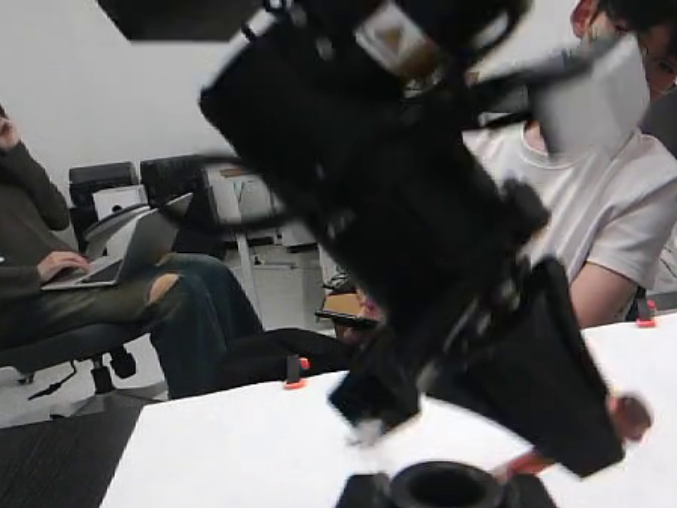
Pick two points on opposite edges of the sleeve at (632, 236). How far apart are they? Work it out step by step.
Physical size ~ 13.9 cm
Edge pixels: (618, 274), (657, 177)
Size in pixels = sqrt((657 - 618)**2 + (274 - 177)**2) = 105 px
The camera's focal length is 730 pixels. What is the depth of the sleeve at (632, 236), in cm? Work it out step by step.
Distance from the camera = focal length * physical size / size in pixels = 730 * 13.9 / 105 = 96.6 cm
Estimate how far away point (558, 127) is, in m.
0.209
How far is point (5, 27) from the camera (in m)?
3.393
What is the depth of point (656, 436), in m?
0.508
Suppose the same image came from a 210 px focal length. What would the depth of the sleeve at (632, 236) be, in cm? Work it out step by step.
Distance from the camera = focal length * physical size / size in pixels = 210 * 13.9 / 105 = 27.8 cm
